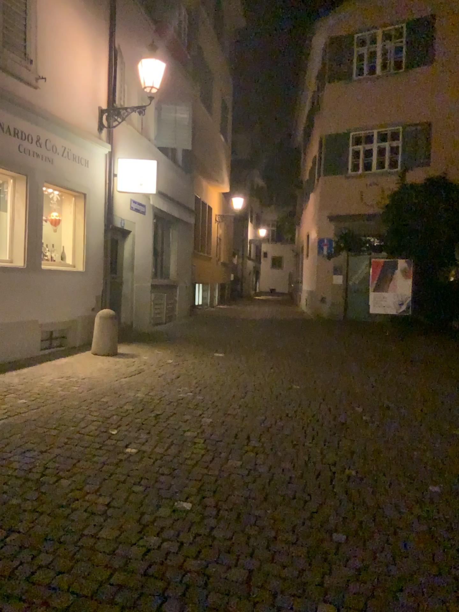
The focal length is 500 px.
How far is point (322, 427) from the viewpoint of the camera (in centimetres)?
487

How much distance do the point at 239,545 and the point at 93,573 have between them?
2.56ft

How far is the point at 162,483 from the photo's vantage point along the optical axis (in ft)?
11.3

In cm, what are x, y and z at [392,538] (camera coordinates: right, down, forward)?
(96, 140, 295)

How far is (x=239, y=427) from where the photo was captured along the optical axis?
15.3 feet

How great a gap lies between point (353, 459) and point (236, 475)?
109cm

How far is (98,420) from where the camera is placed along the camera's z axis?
4.54m

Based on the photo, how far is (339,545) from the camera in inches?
111

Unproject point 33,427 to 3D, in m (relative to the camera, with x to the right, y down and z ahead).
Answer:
(-1.64, 1.08, 4.23)

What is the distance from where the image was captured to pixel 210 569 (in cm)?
251

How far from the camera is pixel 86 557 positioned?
2.54 metres

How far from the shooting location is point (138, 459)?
12.5 feet

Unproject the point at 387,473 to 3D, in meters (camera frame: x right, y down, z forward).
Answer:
(1.23, 1.35, 3.90)

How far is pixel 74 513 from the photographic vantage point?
116 inches
